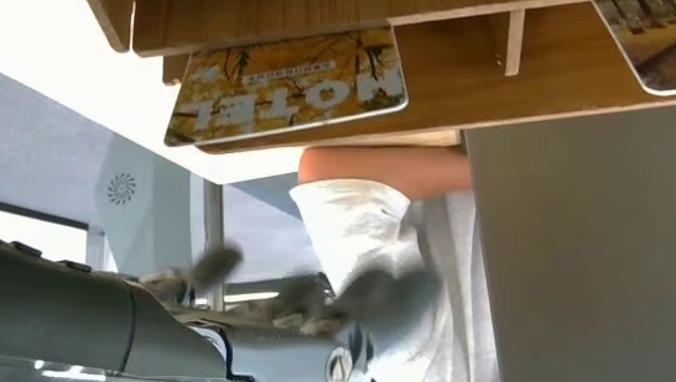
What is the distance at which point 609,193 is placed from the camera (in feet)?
0.890

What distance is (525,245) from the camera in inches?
10.58

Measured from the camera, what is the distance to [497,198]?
0.937 feet

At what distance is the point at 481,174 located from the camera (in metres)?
0.295

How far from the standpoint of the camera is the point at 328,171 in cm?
55.3

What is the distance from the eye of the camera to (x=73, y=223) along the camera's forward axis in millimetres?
3400

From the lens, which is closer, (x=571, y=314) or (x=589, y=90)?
(x=589, y=90)

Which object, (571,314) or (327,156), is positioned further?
(327,156)

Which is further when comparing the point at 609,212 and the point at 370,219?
the point at 370,219

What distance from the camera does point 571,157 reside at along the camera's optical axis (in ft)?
0.938

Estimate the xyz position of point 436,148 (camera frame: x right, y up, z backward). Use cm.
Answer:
(10.4, 4.6, -58.1)

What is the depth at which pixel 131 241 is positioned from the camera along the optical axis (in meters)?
1.402

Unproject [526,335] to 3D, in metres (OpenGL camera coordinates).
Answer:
(0.084, -0.065, -0.246)

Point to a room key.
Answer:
(287, 83)

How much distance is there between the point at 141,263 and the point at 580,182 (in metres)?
1.281

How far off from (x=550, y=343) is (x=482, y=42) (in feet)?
0.481

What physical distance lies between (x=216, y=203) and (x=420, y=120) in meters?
1.998

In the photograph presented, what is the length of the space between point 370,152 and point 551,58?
1.341ft
